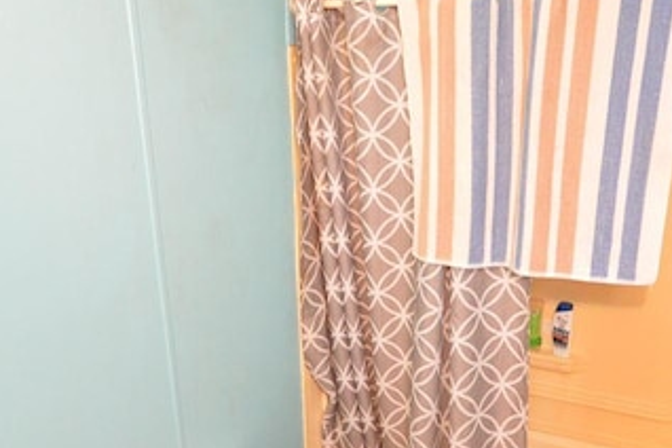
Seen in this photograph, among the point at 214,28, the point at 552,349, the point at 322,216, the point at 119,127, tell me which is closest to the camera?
the point at 119,127

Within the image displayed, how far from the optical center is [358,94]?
4.69ft

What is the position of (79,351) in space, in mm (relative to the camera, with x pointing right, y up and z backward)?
(-468, -246, -1042)

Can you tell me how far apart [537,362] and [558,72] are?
1313 millimetres

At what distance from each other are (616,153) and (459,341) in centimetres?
64

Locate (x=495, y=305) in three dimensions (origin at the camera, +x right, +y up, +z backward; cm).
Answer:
(45, -23, -134)

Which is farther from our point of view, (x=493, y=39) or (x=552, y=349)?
(x=552, y=349)

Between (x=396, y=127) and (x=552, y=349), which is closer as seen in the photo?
(x=396, y=127)

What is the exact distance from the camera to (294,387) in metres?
1.69

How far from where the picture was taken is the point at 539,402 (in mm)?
2063

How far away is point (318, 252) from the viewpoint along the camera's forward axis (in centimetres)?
165

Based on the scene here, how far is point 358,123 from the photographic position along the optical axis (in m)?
1.44

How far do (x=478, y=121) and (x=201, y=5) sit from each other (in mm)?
696

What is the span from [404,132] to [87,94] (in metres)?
0.73

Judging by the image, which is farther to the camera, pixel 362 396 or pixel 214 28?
pixel 362 396

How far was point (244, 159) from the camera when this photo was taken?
4.65 ft

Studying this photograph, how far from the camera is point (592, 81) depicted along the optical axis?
1.14 m

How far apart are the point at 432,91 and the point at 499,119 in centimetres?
19

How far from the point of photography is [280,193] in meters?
1.57

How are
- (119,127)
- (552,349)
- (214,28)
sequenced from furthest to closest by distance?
(552,349) → (214,28) → (119,127)

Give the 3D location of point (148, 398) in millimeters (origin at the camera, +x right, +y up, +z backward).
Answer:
(-394, -386, -1179)

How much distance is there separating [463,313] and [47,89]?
1.04m

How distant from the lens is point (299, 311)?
1.69m
